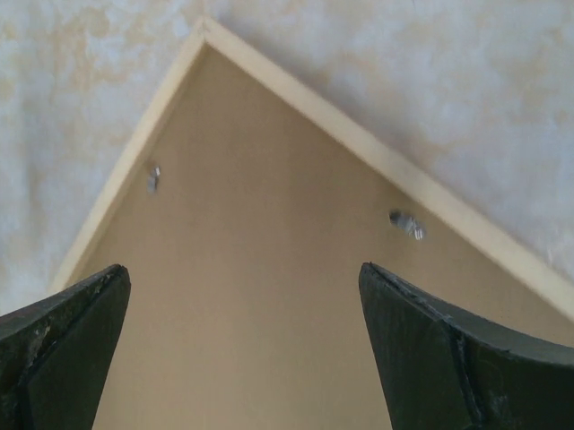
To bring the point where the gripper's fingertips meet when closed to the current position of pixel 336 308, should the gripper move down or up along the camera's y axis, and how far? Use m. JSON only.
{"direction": "down", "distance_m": 0.042}

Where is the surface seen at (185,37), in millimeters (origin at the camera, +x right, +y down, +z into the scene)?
(-79, -137, 292)

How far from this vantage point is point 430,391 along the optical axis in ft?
0.311

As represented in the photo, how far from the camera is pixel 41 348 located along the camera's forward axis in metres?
0.081

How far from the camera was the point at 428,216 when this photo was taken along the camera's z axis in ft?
0.793

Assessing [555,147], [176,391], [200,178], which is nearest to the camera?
[555,147]

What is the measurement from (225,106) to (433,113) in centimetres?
14.0

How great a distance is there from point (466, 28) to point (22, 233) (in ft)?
1.376

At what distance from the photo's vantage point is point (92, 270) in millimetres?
341

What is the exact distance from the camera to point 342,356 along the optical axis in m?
0.267

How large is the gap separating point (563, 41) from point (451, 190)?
3.65 inches

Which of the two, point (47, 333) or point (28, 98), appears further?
point (28, 98)

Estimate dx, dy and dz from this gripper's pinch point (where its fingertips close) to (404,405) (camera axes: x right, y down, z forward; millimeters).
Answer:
(49, 31, -38)

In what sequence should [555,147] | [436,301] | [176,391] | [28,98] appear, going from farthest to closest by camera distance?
[28,98] → [176,391] → [555,147] → [436,301]

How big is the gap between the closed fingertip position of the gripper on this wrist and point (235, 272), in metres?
0.146

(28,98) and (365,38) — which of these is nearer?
(365,38)

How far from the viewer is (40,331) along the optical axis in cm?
8.1

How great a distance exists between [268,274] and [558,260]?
0.565 feet

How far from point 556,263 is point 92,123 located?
13.95 inches

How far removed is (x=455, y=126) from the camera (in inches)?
9.21

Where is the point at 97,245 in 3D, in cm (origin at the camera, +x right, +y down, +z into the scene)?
(-17.3, 2.8, 33.8)

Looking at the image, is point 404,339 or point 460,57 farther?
point 460,57

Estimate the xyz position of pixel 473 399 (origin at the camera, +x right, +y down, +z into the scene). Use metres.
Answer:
(0.036, 0.036, 0.077)

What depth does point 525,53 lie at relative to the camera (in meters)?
0.220

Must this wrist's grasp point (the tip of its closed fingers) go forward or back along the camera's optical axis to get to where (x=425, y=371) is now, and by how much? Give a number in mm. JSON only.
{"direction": "back", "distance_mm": 51}

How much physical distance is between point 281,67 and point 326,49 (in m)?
0.033

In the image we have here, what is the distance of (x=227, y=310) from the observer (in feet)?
0.969
